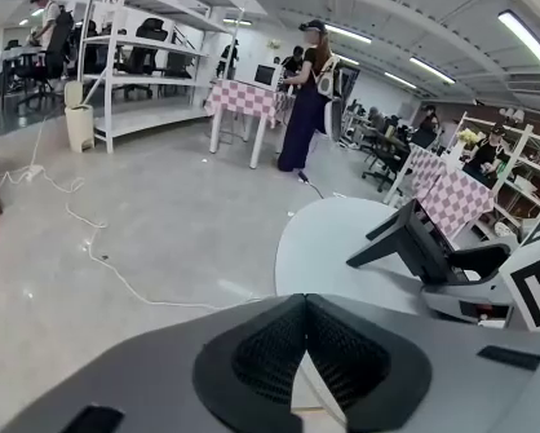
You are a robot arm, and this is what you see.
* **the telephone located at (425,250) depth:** 0.17 m.
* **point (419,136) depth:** 2.02 m.
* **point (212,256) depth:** 1.03 m.
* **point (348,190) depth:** 2.11 m.
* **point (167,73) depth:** 2.58 m.
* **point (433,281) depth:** 0.18 m.
